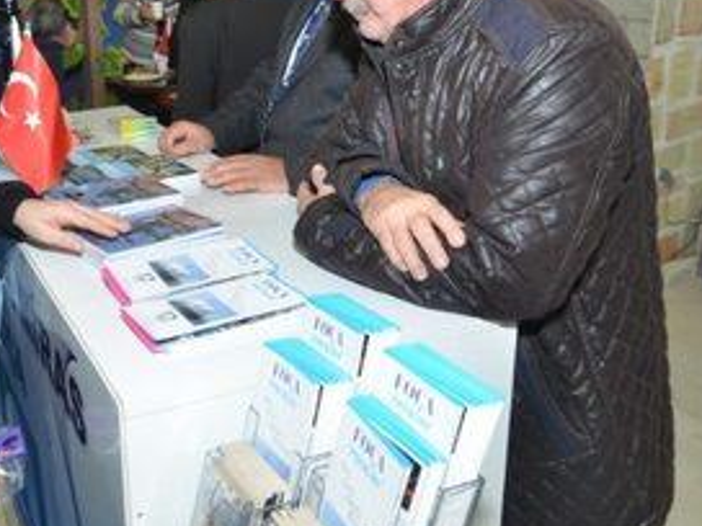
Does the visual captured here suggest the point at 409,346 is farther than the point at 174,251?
No

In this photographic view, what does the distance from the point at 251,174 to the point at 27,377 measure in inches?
25.3

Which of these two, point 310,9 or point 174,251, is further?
point 310,9

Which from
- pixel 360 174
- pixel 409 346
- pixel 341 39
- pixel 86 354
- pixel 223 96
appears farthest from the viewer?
pixel 223 96

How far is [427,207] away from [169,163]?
0.94 metres

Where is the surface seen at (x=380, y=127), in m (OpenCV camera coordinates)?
(0.04, -0.22, 1.37)

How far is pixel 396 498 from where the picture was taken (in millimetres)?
832

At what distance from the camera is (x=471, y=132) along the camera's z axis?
1219 millimetres

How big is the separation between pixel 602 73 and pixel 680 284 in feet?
13.0

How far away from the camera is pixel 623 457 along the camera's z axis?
4.62 feet

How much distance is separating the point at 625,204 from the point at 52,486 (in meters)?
1.16

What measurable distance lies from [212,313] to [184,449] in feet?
0.63

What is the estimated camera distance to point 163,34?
18.4 feet

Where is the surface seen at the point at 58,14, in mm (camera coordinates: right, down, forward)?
(-1713, -1464, 4598)

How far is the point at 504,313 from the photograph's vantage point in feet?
3.94

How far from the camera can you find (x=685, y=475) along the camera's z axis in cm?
332

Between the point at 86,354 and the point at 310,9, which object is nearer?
the point at 86,354

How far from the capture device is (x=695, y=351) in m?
4.19

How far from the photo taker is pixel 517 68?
1.15m

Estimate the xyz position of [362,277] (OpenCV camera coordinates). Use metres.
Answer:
(0.01, 0.02, 1.30)

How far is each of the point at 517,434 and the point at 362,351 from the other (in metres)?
0.53

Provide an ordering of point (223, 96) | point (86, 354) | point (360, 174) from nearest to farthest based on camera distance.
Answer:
point (86, 354) < point (360, 174) < point (223, 96)

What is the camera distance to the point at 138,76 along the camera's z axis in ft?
16.8
